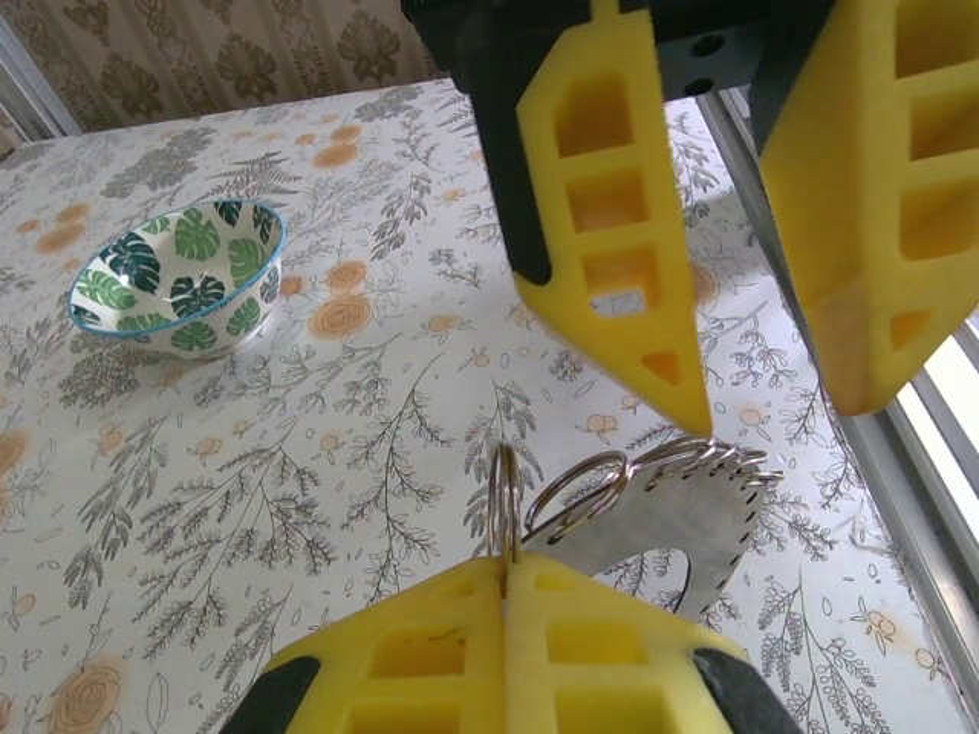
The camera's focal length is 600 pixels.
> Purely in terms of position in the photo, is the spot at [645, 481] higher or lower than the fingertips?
higher
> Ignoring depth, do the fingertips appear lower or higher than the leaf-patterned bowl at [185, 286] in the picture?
lower
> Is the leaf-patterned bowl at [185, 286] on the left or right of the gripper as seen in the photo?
left
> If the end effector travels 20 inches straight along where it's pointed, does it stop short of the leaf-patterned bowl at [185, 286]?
no
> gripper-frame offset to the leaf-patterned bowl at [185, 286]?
8.0 inches left, 1.9 inches down, 11.8 inches forward
